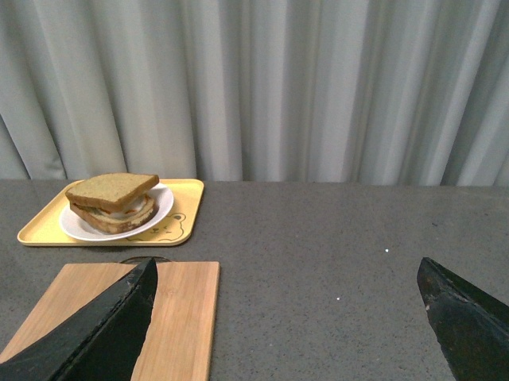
Relative to the jaws, the side-to-side position of the board seen at column 179, row 317 is 10.3 cm left.
For the jaws to point directly at the board seen at column 179, row 317, the camera frame direction is down.
Measured along the approach axis, the fingertips are short of the board seen at column 179, row 317 by 18.7 cm.
